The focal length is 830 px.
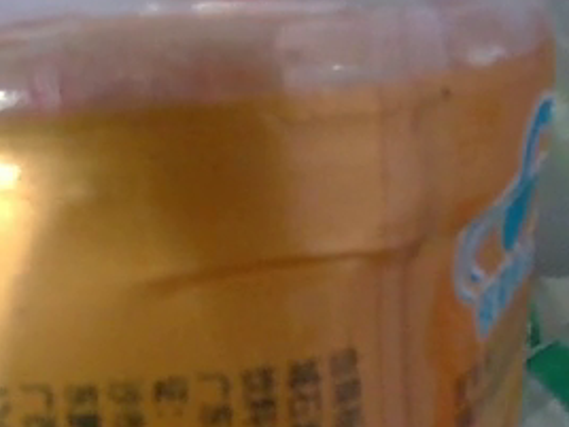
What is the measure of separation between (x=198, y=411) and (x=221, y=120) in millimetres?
18

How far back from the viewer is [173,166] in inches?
2.01

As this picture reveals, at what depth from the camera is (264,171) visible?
0.053 meters

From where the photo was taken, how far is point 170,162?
51 mm

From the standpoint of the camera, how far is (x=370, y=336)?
5.6 centimetres

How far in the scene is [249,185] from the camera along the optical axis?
52mm

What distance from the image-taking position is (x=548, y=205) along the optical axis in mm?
395

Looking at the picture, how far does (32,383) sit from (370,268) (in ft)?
0.075

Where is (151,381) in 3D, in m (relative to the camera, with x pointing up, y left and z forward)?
(-0.010, 0.008, 0.050)

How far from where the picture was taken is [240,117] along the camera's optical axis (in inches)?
2.05

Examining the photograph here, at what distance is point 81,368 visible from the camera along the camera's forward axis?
49 millimetres

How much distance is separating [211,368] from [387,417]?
13 millimetres

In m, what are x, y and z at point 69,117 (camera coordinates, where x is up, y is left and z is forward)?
(0.006, 0.013, 0.050)

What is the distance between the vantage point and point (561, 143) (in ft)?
1.223

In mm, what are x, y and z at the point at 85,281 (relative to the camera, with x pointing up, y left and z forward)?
(-4, 12, 49)
